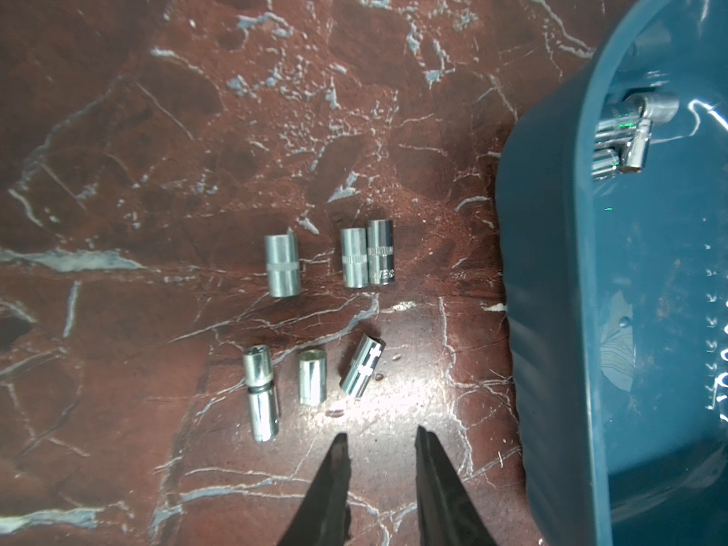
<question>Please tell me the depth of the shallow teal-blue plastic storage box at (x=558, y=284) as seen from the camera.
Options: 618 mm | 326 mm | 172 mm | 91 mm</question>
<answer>91 mm</answer>
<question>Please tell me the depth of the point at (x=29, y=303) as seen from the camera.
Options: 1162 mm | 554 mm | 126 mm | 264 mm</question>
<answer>126 mm</answer>
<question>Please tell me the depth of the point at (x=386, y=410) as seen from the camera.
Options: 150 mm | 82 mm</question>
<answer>150 mm</answer>
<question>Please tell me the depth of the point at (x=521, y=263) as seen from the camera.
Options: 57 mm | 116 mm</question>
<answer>116 mm</answer>
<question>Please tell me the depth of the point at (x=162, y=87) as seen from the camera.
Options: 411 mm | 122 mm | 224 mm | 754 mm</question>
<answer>122 mm</answer>
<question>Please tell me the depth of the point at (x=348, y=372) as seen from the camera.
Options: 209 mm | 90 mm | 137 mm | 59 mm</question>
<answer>137 mm</answer>
